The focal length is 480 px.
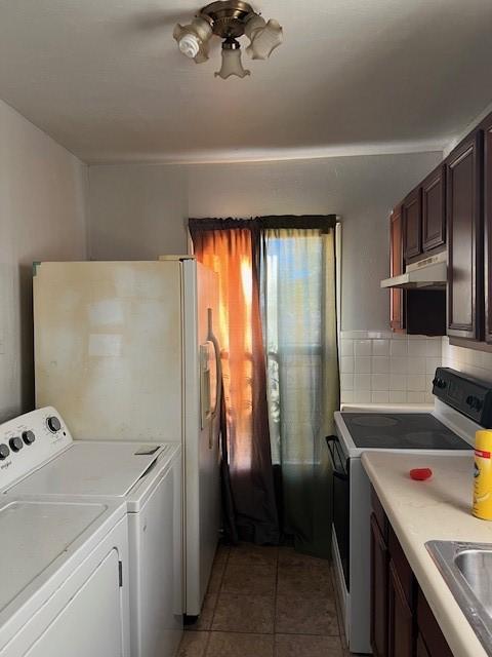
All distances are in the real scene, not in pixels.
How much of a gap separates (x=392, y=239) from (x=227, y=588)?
2157 millimetres

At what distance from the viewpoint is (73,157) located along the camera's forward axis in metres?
2.90

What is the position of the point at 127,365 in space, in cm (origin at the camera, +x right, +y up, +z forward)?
(-55, -17, 224)

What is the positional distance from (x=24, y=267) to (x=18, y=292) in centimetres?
12

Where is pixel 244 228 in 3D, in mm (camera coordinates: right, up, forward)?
(-9, 608, 2938)

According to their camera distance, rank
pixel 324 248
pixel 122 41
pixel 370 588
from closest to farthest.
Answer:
pixel 122 41 < pixel 370 588 < pixel 324 248

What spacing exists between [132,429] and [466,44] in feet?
6.71

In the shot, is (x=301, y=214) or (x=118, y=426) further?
(x=301, y=214)

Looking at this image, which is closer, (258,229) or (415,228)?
(415,228)

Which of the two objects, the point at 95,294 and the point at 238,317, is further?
the point at 238,317

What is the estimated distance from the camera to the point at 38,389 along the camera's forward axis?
2.28 m

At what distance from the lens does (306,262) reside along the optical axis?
291 centimetres

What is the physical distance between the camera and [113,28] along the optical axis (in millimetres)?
1594

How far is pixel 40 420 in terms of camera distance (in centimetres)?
206

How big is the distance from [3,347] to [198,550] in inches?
51.2

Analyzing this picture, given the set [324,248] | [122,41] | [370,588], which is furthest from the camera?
[324,248]

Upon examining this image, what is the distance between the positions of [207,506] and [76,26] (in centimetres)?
219

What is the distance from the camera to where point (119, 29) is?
1599 millimetres

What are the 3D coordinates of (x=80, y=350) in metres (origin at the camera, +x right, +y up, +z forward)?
(-0.77, -0.10, 2.25)

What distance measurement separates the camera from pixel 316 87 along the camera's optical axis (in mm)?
2027

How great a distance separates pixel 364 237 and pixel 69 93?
1793 mm

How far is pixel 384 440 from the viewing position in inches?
85.8

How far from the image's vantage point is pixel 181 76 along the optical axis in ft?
6.31
